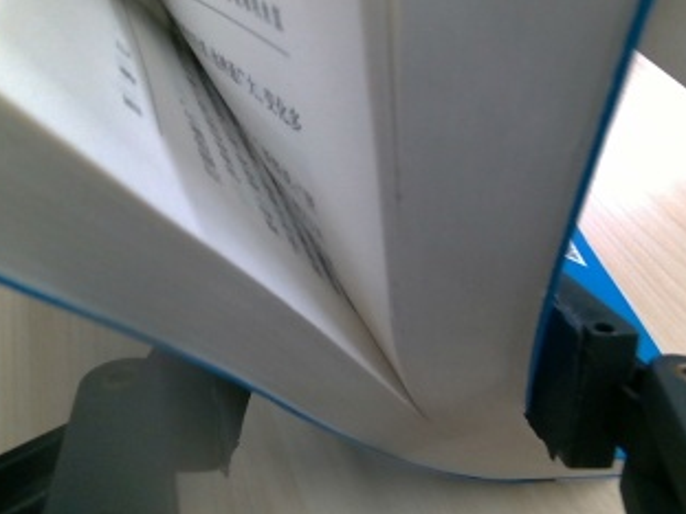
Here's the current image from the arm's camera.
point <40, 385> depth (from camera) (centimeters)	15.8
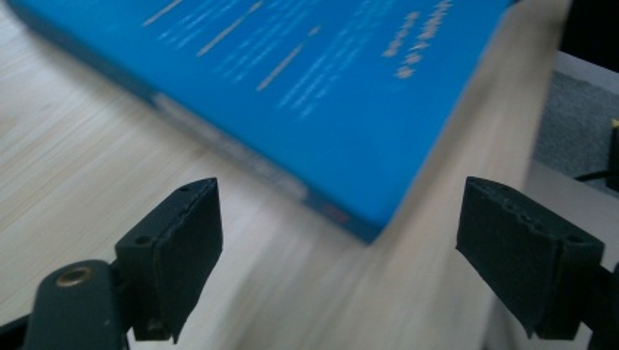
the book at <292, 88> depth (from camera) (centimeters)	15.2
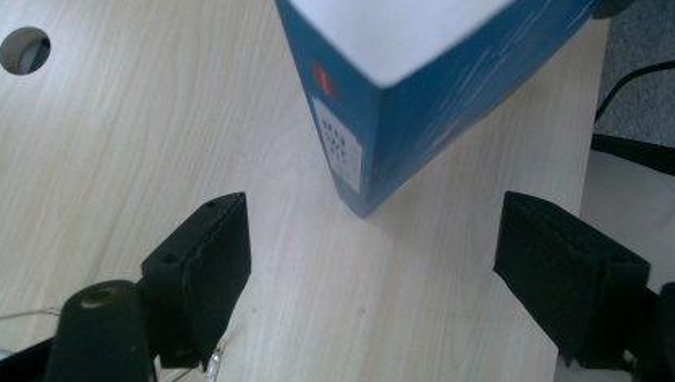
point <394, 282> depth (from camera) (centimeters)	28.1
